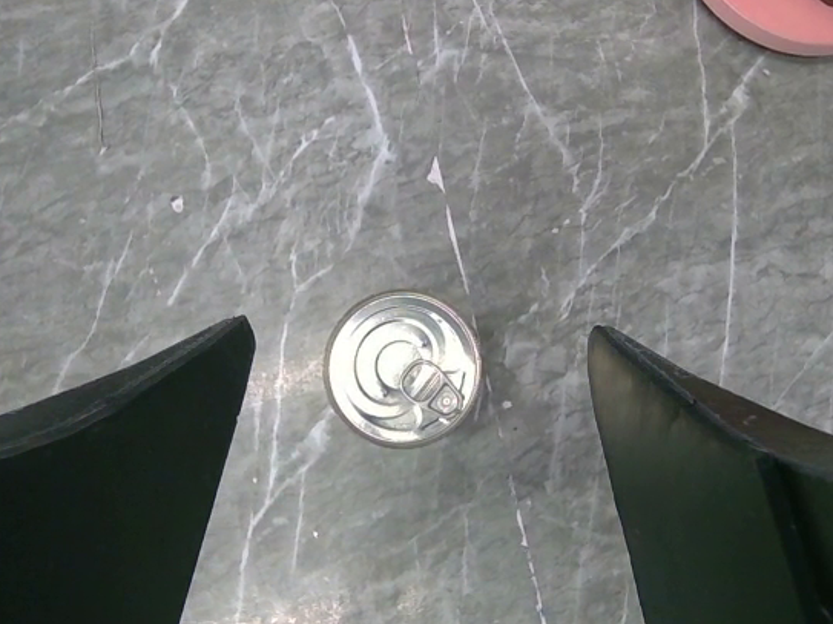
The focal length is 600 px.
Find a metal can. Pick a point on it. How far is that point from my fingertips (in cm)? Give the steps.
Where the fingertips would meet: pixel (417, 337), depth ≈ 14.9 cm
Metal can: pixel (404, 370), depth ≈ 28.4 cm
Forward = object depth − fingertip depth = 28.4 − 14.9 = 13.5 cm
Right of the fingertips ≈ -1.2 cm
Down from the fingertips ≈ 3.2 cm
Total distance = √(forward² + right² + down²) = √(13.5² + (-1.2)² + 3.2²) = 13.9 cm
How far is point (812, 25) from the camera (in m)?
0.422
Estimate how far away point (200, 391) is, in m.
0.120
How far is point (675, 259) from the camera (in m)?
0.411
